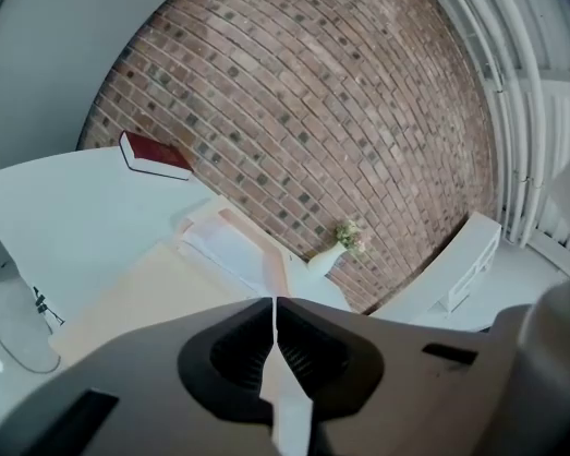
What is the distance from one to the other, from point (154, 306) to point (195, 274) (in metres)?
0.11

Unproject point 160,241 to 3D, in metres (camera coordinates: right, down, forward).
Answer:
(-0.258, 0.031, 0.292)

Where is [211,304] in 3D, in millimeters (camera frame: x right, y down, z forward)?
(-140, 152, 290)

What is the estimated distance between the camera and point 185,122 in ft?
1.70

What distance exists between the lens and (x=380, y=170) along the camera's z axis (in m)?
0.75

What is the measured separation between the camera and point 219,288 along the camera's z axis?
1.097 feet

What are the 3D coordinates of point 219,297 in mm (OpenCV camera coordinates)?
(-135, 147, 318)

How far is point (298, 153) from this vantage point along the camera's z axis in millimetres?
656

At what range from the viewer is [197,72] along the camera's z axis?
1.421 feet

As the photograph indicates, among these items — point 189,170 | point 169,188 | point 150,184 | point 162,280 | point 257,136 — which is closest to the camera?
point 162,280

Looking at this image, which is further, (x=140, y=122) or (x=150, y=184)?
(x=140, y=122)

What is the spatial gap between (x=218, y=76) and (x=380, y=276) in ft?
5.01

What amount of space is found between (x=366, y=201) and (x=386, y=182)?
14.9 centimetres

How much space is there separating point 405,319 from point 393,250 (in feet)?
1.85

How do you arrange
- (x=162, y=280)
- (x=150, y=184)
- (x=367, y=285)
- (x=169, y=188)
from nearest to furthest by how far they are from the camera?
(x=162, y=280) < (x=150, y=184) < (x=169, y=188) < (x=367, y=285)

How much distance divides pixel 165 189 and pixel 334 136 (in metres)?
0.68

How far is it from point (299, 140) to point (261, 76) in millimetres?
298

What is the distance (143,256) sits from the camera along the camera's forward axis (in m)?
0.24

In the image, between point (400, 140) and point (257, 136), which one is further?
point (400, 140)

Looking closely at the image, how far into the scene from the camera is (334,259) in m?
0.83

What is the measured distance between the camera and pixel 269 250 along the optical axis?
0.58 metres

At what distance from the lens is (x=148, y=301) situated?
0.651 ft
